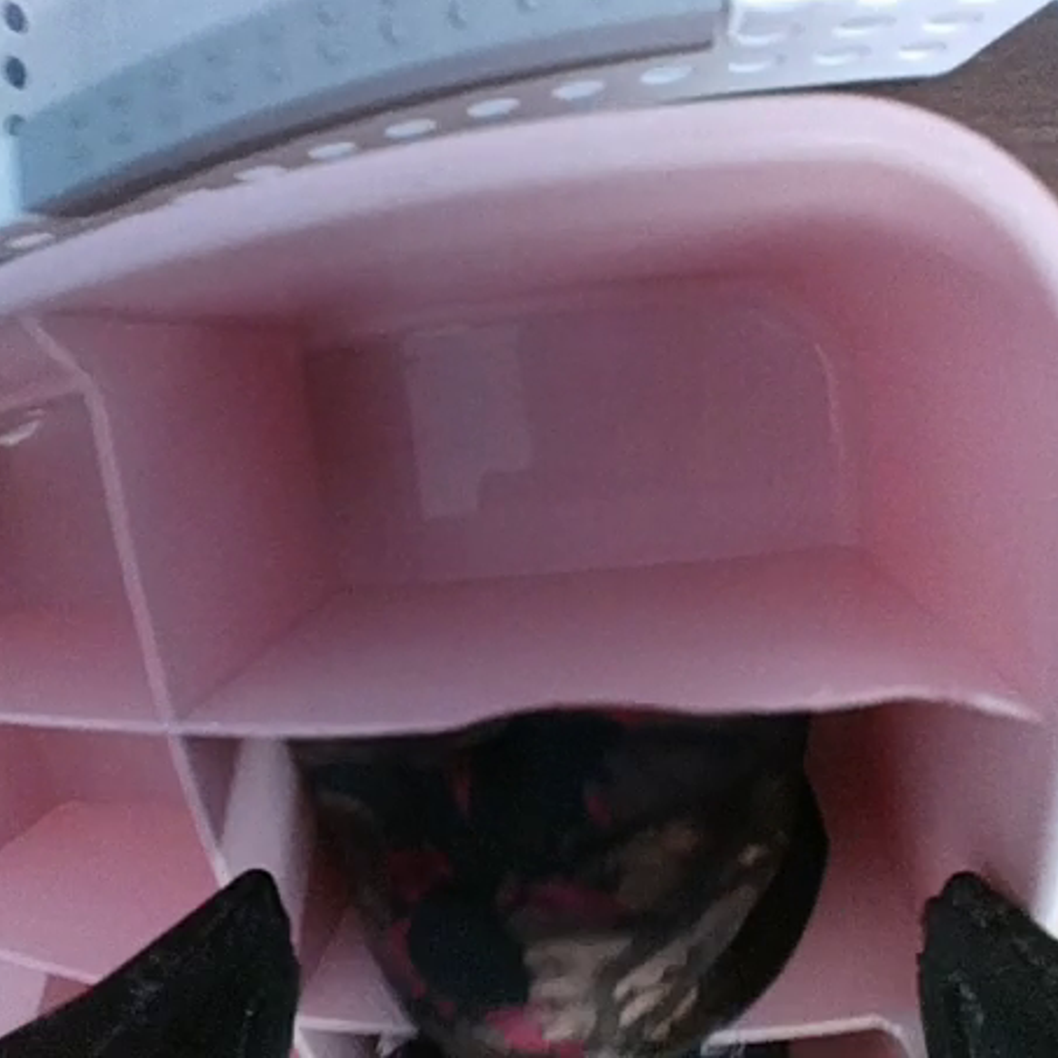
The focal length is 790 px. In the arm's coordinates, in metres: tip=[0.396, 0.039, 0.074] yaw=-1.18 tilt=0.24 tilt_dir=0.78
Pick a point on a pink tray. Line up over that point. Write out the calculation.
Pink tray: pixel (722, 405)
Going straight down, the gripper lands at: (610, 909)
Error right in the picture ≈ 0.015 m
Error up in the picture ≈ 0.063 m
Picture right, in the arm's axes = (cos(yaw), sin(yaw)) = (cos(-1.18), sin(-1.18)) = (0.381, -0.925)
Picture up, in the arm's axes = (-sin(yaw), cos(yaw)) = (0.925, 0.381)
Move = error right × picture right + error up × picture up = 0.015 × (0.381, -0.925) + 0.063 × (0.925, 0.381) = (0.064, 0.010) m
New position = tip + move = (0.396, 0.039) + (0.064, 0.010) = (0.460, 0.049) m
Length of the move = √(0.064² + 0.010²) = 0.065 m
Lined up already (within 0.02 m)? 0.065 ≥ 0.02, so no
